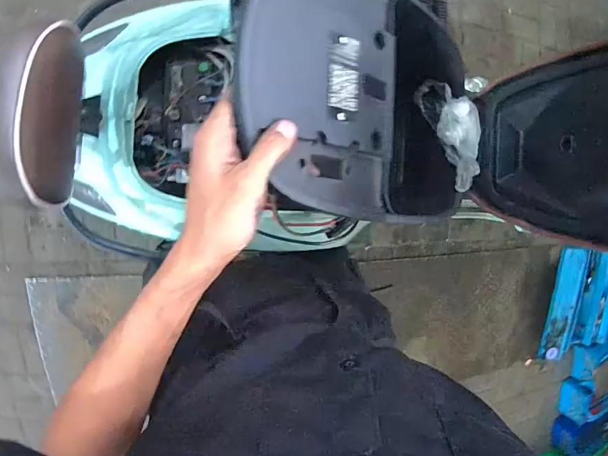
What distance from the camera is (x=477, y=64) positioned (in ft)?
4.67

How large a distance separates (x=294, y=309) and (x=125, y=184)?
1.154ft

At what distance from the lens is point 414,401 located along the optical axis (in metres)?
0.28

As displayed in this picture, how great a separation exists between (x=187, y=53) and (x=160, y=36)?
52mm

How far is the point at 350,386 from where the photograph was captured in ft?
0.94

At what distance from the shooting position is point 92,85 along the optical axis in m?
0.59

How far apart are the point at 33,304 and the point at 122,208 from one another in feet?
2.88

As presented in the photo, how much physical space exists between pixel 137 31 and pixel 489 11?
1375mm

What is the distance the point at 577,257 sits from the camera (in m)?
1.56

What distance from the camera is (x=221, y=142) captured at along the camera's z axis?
11.77 inches

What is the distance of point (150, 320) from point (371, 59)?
0.31 meters

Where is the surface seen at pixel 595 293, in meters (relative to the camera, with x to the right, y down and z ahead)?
(1.422, 0.325, 1.736)

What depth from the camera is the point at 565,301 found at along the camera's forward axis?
5.174ft

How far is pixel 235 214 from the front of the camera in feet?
0.98

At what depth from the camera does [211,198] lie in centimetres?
29.6

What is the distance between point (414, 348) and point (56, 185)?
4.948ft

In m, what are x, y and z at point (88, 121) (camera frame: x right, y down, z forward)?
(-0.341, -0.166, 0.599)

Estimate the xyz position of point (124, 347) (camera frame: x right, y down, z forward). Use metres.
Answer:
(-0.141, 0.092, 0.306)
